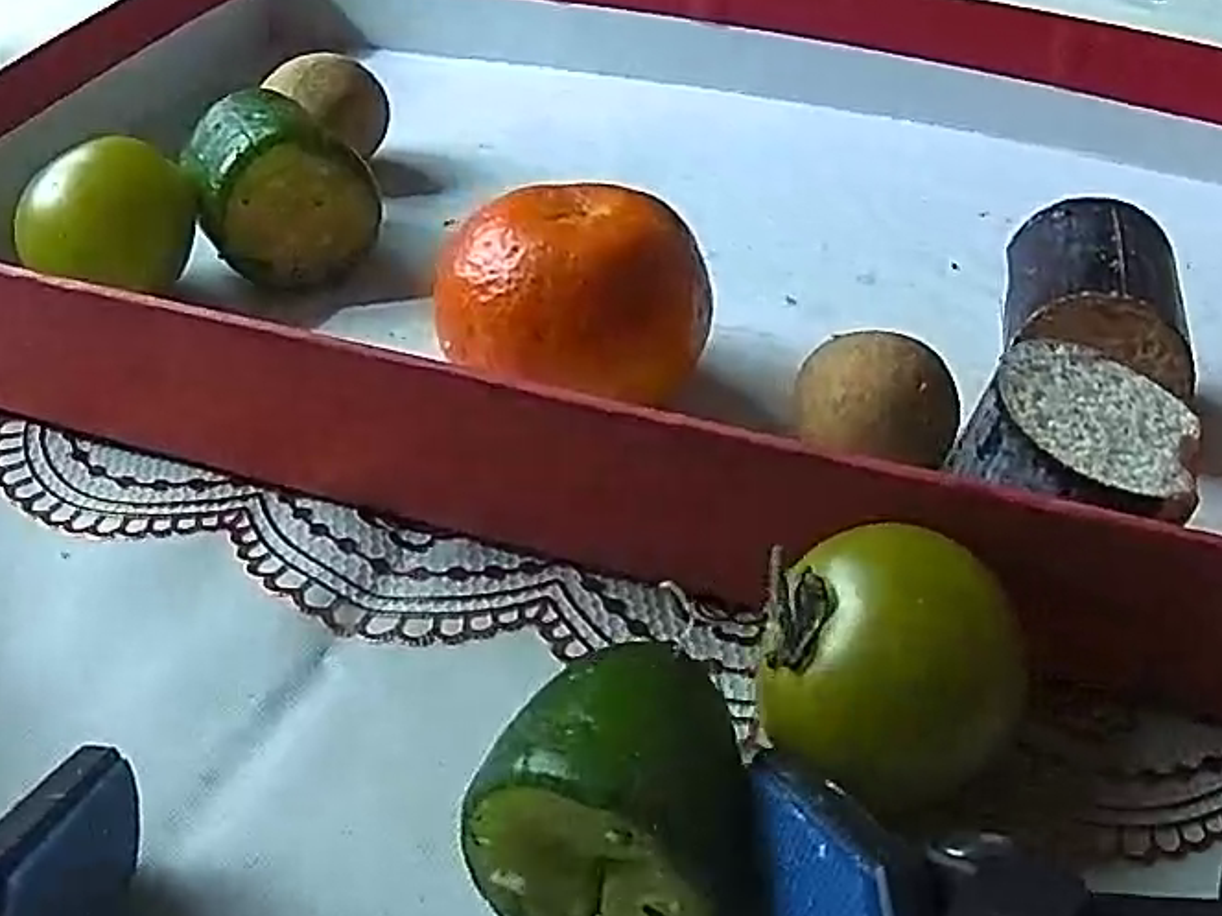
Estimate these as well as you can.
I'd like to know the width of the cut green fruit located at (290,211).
Roughly 4.2 cm
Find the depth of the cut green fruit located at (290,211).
Roughly 25.4 cm
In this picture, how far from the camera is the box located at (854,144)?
Roughly 31.2 cm
